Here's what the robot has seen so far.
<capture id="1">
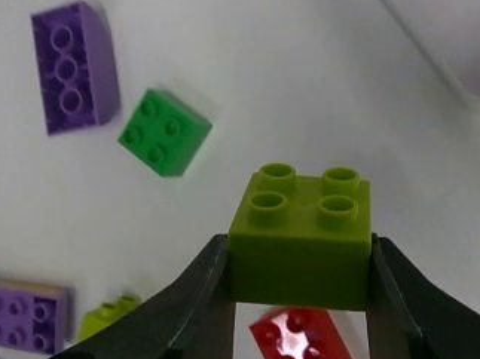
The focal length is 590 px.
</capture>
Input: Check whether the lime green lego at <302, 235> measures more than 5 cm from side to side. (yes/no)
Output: no
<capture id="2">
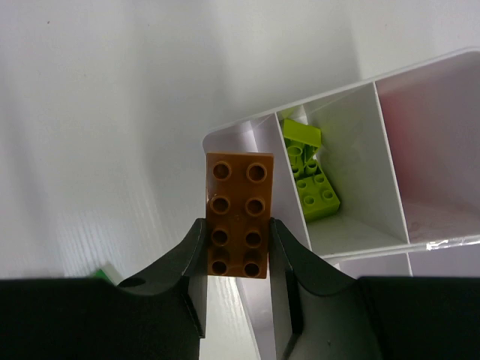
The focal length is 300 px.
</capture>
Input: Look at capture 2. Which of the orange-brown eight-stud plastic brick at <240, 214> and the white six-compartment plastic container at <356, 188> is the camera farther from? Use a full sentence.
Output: Depth comparison of the orange-brown eight-stud plastic brick at <240, 214> and the white six-compartment plastic container at <356, 188>: the farther is the white six-compartment plastic container.
